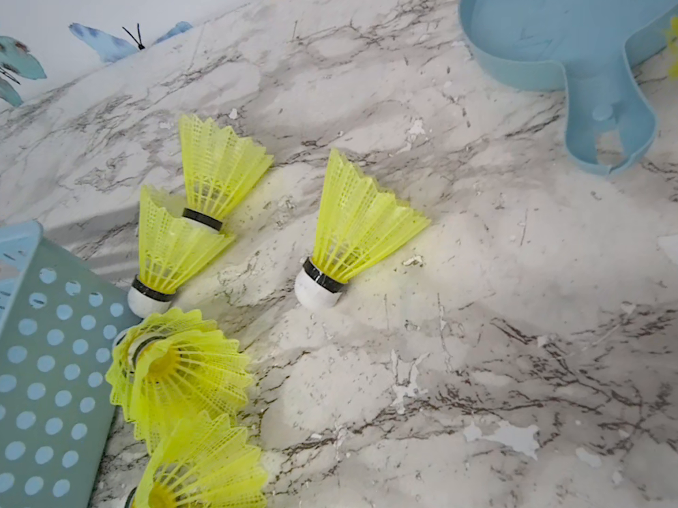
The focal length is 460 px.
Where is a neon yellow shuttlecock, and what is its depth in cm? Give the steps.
Pixel: (225, 161)
Opposite edges: (183, 215), (232, 130)
Size in the image = √((232 - 183)² + (215 - 130)²) = 98 px
Actual size ≈ 6.2 cm
Depth = focal length × actual size / size in the image = 460 × 6.2 / 98 = 29.1 cm
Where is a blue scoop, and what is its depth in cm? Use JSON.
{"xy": [566, 13], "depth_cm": 27.9}
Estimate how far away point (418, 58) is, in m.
0.321
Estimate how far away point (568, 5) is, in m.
0.281
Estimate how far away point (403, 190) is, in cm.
28.0
